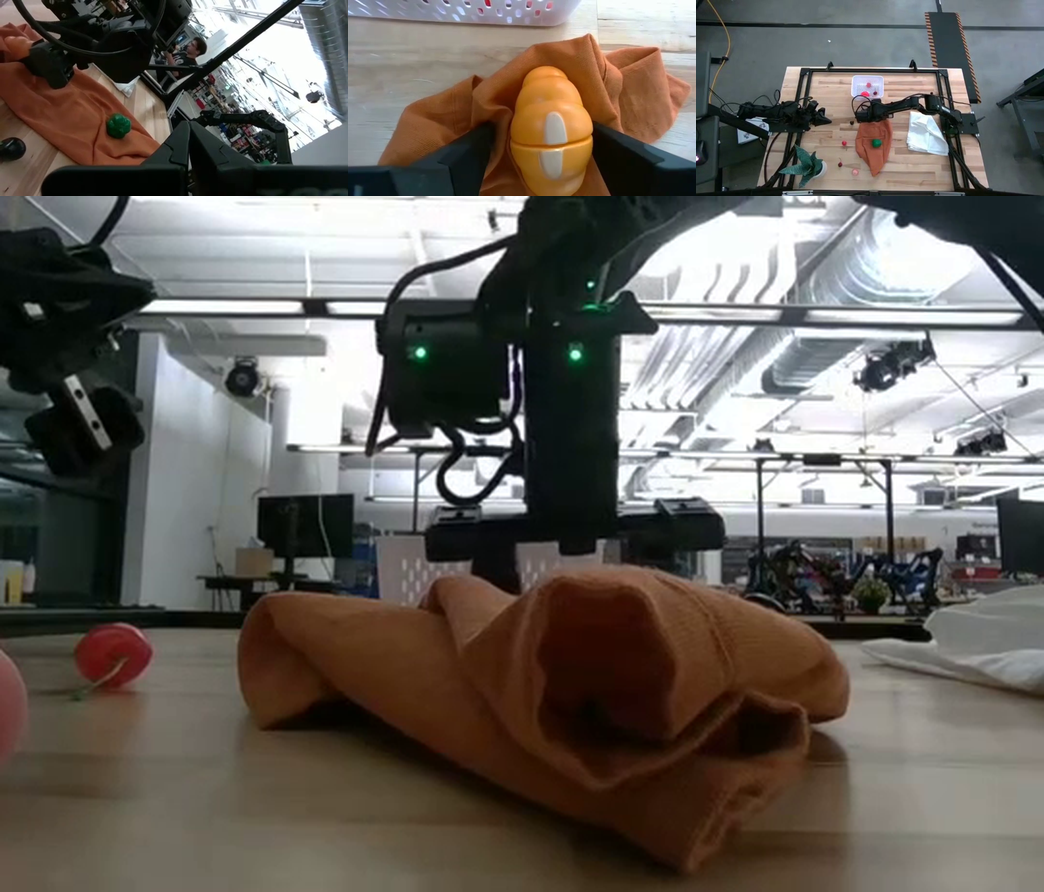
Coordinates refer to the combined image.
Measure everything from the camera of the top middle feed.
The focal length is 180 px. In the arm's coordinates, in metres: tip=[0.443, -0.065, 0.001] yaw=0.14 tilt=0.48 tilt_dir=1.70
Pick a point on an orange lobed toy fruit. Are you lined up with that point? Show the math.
Orange lobed toy fruit: pixel (550, 128)
Going straight down, the gripper lands at: (543, 128)
Error right in the image ≈ 0.000 m
Error up in the image ≈ 0.001 m
Image right, in the arm's axes = (cos(yaw), sin(yaw)) = (cos(0.14), sin(0.14)) = (0.990, 0.140)
Image up, in the arm's axes = (-sin(yaw), cos(yaw)) = (-0.140, 0.990)
Move = error right * image right + error up * image up = 0.000 * (0.990, 0.140) + 0.001 * (-0.140, 0.990) = (0.000, 0.001) m
New position = tip + move = (0.443, -0.065) + (0.000, 0.001) = (0.443, -0.064) m
Distance to move = sqrt(0.000^2 + 0.001^2) = 0.001 m
Lined up (within 0.02 m)? 0.001 < 0.02, so yes
